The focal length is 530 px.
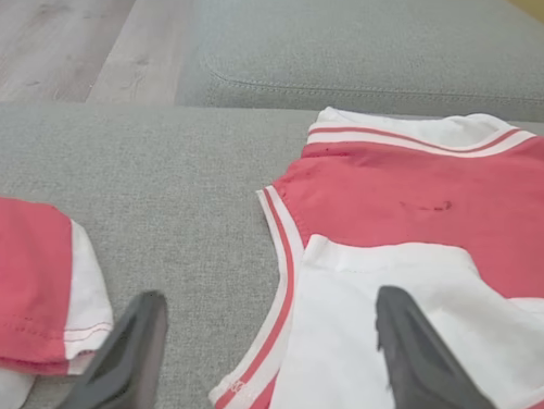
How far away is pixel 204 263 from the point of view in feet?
0.862

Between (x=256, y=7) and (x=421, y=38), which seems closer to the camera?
(x=421, y=38)

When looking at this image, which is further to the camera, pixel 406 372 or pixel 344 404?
pixel 344 404

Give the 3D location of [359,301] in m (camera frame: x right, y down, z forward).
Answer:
(0.039, 0.043, 0.230)

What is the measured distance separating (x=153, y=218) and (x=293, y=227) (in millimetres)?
78

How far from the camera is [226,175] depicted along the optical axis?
0.337 meters

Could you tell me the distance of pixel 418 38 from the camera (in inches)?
26.53

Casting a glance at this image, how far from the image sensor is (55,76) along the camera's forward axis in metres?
1.410

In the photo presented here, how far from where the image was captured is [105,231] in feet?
0.922

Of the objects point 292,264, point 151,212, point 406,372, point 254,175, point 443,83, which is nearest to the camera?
point 406,372

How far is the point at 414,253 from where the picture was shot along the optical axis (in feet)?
0.840

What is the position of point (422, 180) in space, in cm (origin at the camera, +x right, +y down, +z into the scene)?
(9.1, -1.4, 32.4)

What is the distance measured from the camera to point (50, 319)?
0.208m

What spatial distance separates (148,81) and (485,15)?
2.972ft

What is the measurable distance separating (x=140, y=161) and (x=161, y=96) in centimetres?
105.2

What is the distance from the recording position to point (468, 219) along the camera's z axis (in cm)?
29.4

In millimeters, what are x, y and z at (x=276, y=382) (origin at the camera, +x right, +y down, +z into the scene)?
(2, 68, 196)

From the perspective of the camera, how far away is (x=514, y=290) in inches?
9.91

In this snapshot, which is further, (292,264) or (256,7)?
(256,7)

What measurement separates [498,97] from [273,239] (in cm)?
44.7

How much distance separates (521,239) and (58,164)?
0.921ft

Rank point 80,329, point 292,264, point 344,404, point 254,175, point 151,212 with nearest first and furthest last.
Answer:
point 344,404 < point 80,329 < point 292,264 < point 151,212 < point 254,175

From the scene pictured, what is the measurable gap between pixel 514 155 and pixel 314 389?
0.231 m
